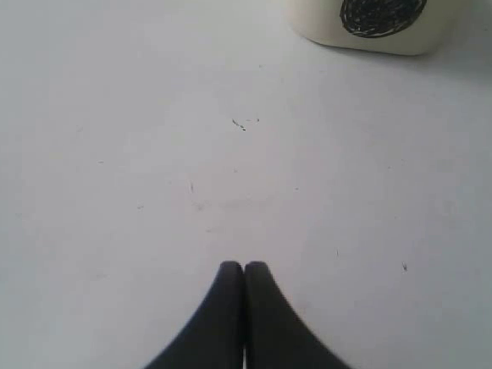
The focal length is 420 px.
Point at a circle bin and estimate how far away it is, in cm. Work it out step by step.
Position in the image: (383, 22)
Opposite edges: (292, 25), (450, 25)
Span in pixels = 450 - 292 = 158 px
Physical span ≈ 13.7 cm
Distance from the camera = focal length · physical span / span in pixels = 420 · 13.7 / 158 = 36.4 cm
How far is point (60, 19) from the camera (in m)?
0.373
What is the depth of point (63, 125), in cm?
29.4
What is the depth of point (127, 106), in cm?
31.5
